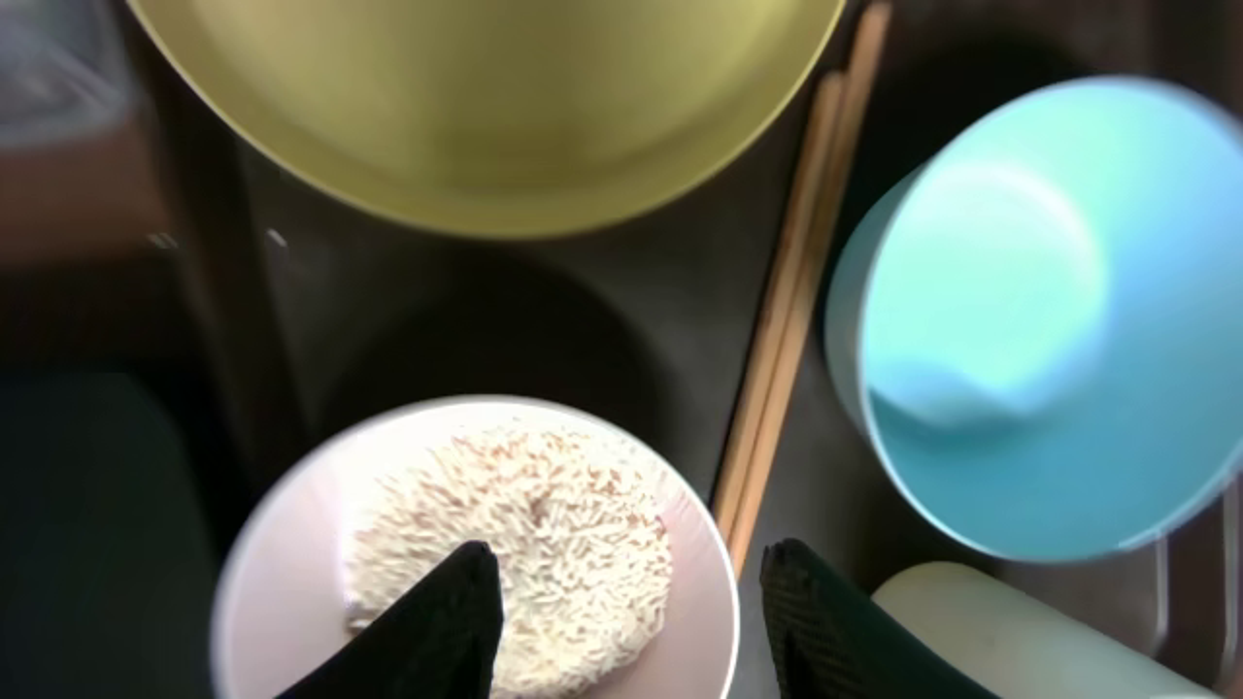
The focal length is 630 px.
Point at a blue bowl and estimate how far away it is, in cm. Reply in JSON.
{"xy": [1034, 309], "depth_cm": 20.0}
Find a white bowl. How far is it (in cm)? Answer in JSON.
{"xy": [257, 649], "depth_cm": 15.3}
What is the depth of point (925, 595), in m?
0.193
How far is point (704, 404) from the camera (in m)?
0.196
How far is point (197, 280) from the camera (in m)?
0.172
